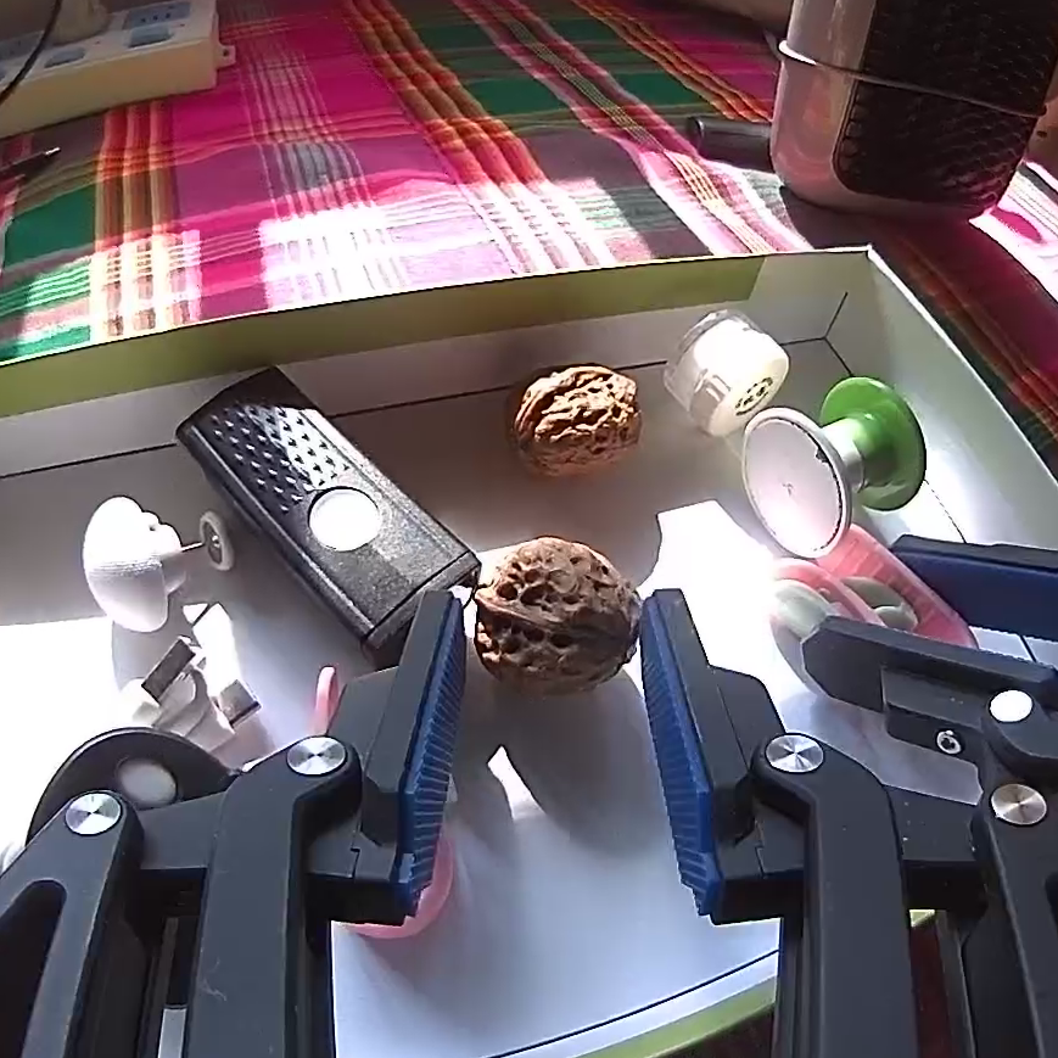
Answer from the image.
If the image were wrongly displayed as its mirror image, which way would one look from the pink hook-shaped clip to find the dark walnut, left or right? Answer in JSON.
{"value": "right"}
Nudge the black remote a little leftward in the picture: are the dark walnut and the black remote then closer together or further apart? Answer in JSON.
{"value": "further apart"}
Cutting a strip off one side of this photo to lose the pink hook-shaped clip but keep the black remote, which side should I cut, left or right? Answer in JSON.
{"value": "right"}
